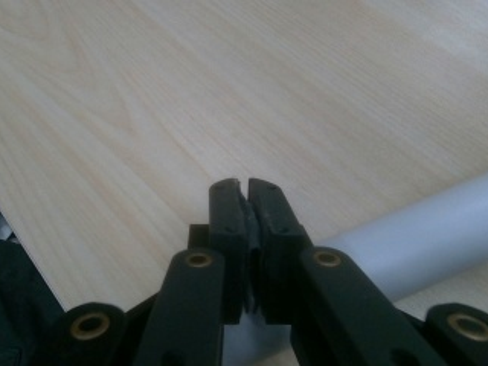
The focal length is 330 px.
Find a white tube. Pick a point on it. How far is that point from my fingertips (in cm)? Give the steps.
Where the fingertips would meet: pixel (237, 202), depth ≈ 11.2 cm
White tube: pixel (417, 246), depth ≈ 10.8 cm
Forward = object depth - fingertip depth = 10.8 - 11.2 = -0.4 cm
Right of the fingertips ≈ 5.9 cm
Down from the fingertips ≈ 1.4 cm
Distance = sqrt(forward^2 + right^2 + down^2) = sqrt((-0.4)^2 + 5.9^2 + 1.4^2) = 6.1 cm
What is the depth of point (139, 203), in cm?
13.4
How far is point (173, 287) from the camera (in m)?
0.062
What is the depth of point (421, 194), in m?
0.127
